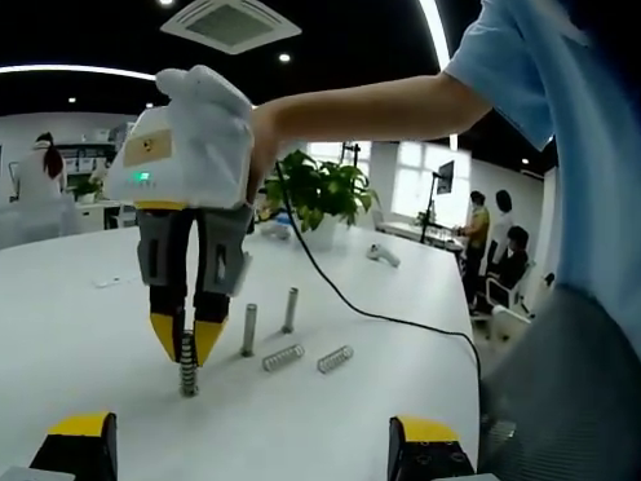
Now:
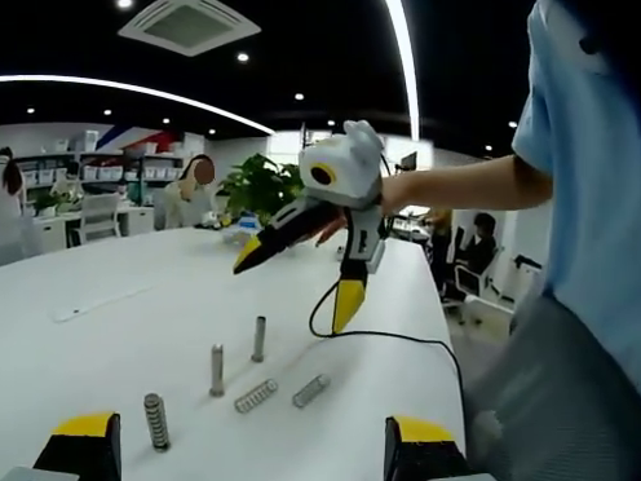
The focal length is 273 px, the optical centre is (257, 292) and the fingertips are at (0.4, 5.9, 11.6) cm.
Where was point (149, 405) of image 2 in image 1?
[184, 349]
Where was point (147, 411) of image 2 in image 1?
[182, 355]
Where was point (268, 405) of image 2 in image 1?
[294, 367]
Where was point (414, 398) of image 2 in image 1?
[431, 384]
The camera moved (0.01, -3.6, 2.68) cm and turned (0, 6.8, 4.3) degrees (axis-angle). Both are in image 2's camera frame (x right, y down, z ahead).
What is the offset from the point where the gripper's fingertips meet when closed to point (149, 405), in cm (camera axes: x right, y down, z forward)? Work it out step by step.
Same point in image 1: (184, 349)
Lens distortion: too large to triangulate
Depth by eye ≈ 17.3 cm
Right of the camera ≈ -7.7 cm
Down from the camera ≈ 8.1 cm
Offset = (right, down, depth) - fingertips = (-7.7, 8.1, 17.3) - (0.4, 5.9, 11.6) = (-8.1, 2.2, 5.7) cm
If I closed now, would that point be between the fingertips? no
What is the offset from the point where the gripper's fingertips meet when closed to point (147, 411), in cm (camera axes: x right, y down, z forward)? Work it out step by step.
Same point in image 1: (182, 355)
Lens distortion: too large to triangulate
Depth by eye ≈ 17.5 cm
Right of the camera ≈ -8.0 cm
Down from the camera ≈ 8.7 cm
Offset = (right, down, depth) - fingertips = (-8.0, 8.7, 17.5) - (0.4, 5.9, 11.6) = (-8.4, 2.8, 5.9) cm
If I closed now, would that point be between the fingertips? no
